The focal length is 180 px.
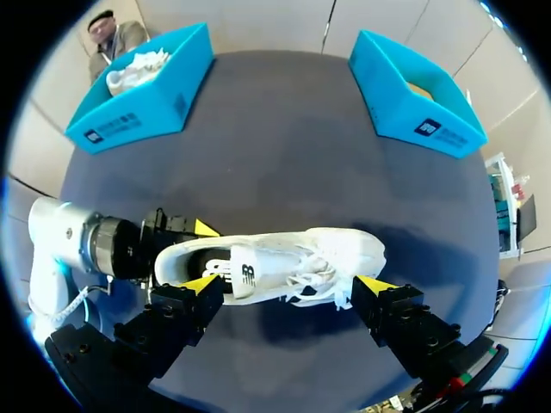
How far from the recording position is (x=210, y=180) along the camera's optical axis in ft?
0.919

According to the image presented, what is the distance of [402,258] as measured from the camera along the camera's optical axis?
11.02 inches

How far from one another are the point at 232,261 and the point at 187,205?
0.559ft

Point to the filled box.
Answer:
[139, 107]

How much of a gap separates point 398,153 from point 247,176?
1.041 ft

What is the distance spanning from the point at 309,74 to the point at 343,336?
0.574 m

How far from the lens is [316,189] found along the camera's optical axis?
0.958 feet

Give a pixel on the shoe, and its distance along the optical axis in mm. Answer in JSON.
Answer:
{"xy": [275, 262], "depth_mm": 174}

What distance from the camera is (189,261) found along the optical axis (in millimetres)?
210

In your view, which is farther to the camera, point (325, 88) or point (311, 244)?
point (325, 88)

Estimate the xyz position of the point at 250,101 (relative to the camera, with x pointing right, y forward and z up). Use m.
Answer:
(-0.079, 0.324, 0.229)

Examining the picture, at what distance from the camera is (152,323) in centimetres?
4.9

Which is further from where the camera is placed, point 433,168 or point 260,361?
point 433,168

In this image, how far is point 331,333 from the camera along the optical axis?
243mm

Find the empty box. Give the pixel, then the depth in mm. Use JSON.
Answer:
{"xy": [413, 95], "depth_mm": 201}

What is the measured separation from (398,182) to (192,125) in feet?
1.416

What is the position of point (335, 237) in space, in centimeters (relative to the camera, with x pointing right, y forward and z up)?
(5.9, 22.0, -3.2)

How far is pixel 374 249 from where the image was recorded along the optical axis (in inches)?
8.63

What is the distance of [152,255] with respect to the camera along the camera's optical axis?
0.607 feet

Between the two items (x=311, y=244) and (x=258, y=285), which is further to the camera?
(x=311, y=244)
